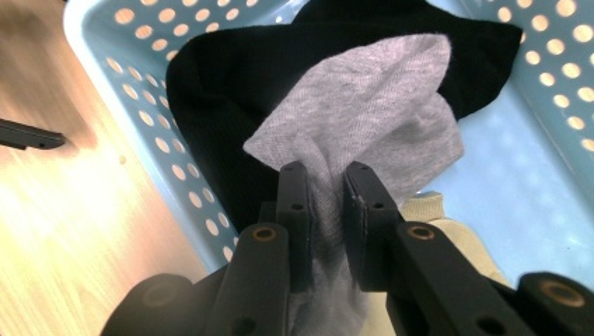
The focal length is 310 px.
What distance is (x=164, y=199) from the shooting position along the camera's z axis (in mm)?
129

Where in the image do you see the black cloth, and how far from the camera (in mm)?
[224,84], 188 mm

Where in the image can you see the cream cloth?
(439,224)

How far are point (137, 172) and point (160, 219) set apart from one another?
37 mm

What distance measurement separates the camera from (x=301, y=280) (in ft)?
0.258

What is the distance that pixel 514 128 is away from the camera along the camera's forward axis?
0.197 m

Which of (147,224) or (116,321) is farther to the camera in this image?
(147,224)

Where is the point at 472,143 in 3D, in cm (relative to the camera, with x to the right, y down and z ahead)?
(11.6, -1.6, 19.9)

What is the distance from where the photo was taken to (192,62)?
0.159 m

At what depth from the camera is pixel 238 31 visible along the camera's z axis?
177 mm

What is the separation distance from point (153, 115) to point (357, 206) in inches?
4.63

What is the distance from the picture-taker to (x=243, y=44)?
18.1 centimetres

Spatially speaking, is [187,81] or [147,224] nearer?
[187,81]

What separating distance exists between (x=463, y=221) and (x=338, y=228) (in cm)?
13.6

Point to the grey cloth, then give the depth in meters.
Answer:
(364, 111), 0.117 meters

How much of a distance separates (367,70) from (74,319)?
263mm

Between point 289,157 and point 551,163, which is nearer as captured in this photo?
point 289,157

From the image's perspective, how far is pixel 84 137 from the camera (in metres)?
0.219

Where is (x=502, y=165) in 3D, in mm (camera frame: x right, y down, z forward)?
(135, -1, 198)

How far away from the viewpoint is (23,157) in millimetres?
222
